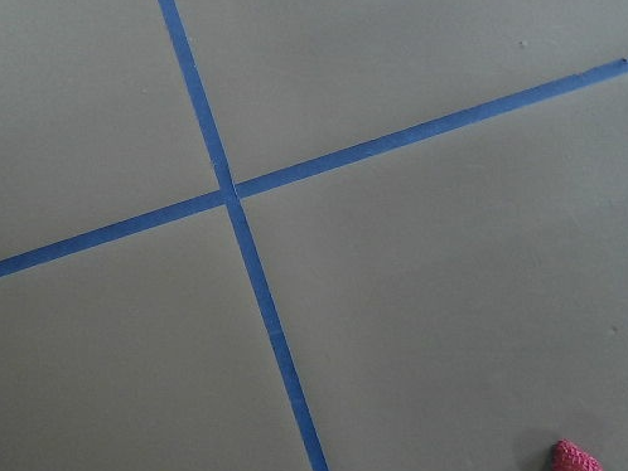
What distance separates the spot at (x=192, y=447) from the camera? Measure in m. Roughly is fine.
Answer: Around 0.37 m.
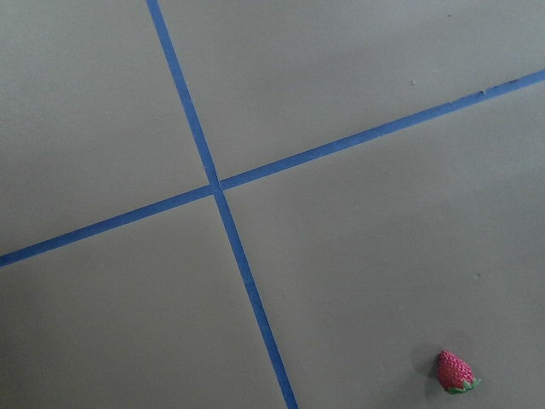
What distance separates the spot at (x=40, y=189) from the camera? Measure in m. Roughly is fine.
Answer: Around 0.37 m.
